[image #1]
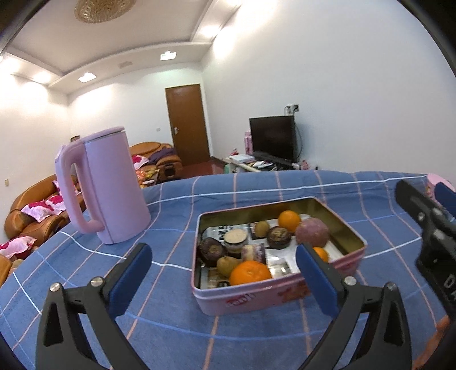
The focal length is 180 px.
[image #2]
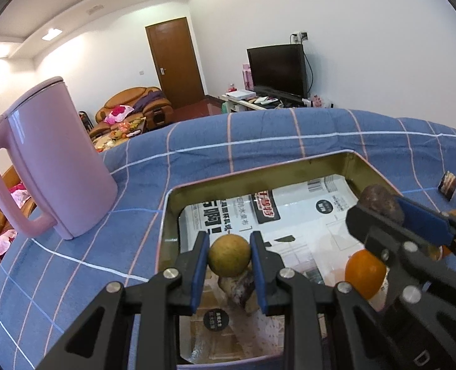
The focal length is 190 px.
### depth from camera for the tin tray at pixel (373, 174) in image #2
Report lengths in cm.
About 14.7 cm.

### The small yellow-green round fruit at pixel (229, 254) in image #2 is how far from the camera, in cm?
About 10.1 cm.

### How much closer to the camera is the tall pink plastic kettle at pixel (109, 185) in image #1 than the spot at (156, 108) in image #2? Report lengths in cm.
248.0 cm.

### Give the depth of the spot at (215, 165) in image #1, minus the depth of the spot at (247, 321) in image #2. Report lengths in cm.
392.0 cm.

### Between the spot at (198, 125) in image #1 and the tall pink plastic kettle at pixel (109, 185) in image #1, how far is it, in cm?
About 420.4 cm.

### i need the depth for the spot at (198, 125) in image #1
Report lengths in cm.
About 407.7 cm.

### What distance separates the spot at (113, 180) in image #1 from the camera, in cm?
About 27.0 cm.

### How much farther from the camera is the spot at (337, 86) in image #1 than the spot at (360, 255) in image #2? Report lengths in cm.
80.6 cm.

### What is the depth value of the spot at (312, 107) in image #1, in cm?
About 124.1 cm.

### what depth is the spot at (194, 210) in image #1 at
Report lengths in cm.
About 35.6 cm.

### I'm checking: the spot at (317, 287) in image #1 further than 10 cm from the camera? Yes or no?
No.

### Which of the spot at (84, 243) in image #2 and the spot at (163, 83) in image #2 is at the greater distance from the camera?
The spot at (163, 83) in image #2.

